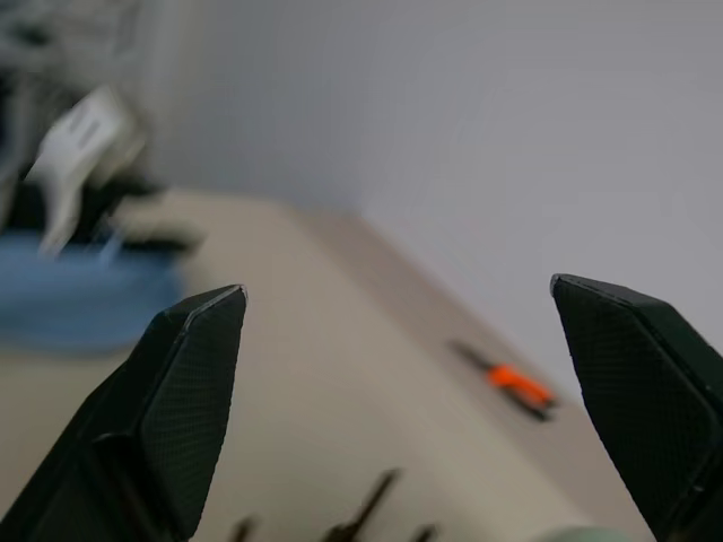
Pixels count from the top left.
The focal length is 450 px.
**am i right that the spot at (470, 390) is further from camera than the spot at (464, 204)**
no

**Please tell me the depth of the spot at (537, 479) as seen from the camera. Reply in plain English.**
Close to 45.7 cm.

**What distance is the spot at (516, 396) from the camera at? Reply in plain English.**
Around 57.5 cm.

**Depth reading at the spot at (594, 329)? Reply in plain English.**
It's roughly 8.5 cm from the lens.

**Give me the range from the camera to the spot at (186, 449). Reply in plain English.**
Maybe 6.9 cm.

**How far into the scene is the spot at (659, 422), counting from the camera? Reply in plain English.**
6.7 cm from the camera.

